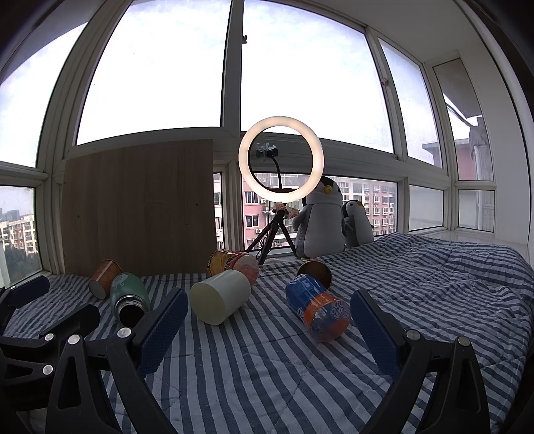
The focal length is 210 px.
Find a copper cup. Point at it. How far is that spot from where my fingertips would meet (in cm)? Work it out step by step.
Where the fingertips would meet: pixel (269, 288), depth ≈ 12.9 cm
Copper cup: pixel (316, 268), depth ≈ 40.6 cm
Forward = object depth - fingertip depth = 40.6 - 12.9 = 27.7 cm
Right of the fingertips ≈ 9.7 cm
Down from the fingertips ≈ 4.0 cm
Straight-line distance = √(forward² + right² + down²) = √(27.7² + 9.7² + 4.0²) = 29.6 cm
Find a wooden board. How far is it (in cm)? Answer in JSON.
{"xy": [138, 207], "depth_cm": 51.6}
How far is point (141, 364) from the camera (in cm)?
5.5
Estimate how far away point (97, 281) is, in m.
0.328
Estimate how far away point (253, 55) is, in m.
0.638
